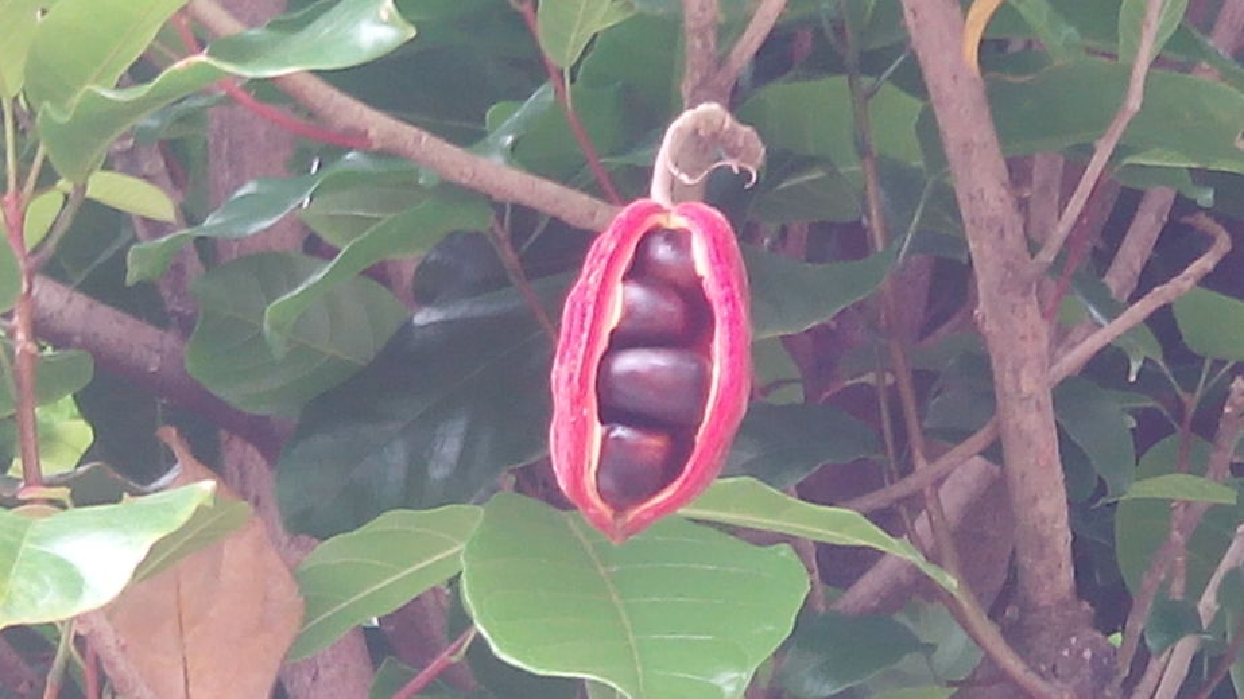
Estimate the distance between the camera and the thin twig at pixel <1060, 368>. 65.4 cm
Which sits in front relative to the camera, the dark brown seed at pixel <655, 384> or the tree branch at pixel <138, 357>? The dark brown seed
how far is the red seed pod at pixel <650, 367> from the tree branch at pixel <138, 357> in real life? 24.6 cm
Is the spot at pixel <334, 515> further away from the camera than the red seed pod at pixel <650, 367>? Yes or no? Yes
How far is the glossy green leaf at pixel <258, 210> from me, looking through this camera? 65.2 cm
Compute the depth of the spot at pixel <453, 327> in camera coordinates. 71.4 cm
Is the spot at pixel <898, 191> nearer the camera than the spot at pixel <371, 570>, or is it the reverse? The spot at pixel <371, 570>
